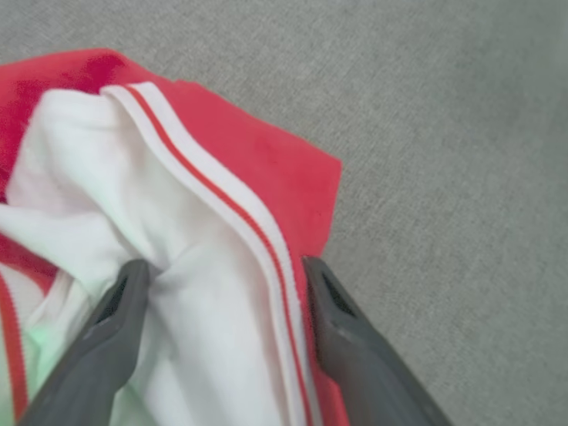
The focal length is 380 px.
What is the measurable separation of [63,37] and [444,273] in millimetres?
208

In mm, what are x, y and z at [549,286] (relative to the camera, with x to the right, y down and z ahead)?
(128, 36, 199)

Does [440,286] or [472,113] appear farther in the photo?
[472,113]

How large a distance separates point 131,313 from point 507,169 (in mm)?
205

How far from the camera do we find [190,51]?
0.179 metres

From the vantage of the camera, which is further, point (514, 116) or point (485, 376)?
point (514, 116)

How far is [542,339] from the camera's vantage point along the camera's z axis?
0.187m

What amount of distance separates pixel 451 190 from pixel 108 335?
0.566ft

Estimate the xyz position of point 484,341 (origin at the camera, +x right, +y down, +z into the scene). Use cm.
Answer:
(8.6, 5.6, 17.6)

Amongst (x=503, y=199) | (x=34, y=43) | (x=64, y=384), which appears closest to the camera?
(x=64, y=384)

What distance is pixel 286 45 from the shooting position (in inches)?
7.68

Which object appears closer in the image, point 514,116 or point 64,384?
point 64,384

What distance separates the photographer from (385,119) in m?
0.196

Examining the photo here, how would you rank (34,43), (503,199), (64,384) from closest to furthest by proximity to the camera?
(64,384) < (34,43) < (503,199)

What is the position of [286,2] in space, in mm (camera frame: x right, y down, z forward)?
(1, -115, 207)

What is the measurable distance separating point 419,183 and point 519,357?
0.088 metres

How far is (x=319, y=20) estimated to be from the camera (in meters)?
0.208

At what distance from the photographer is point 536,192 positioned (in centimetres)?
21.5

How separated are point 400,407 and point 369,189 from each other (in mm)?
124

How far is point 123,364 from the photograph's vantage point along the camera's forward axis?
7.5 cm

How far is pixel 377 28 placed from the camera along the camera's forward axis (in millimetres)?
217

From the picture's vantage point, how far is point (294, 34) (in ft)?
0.654
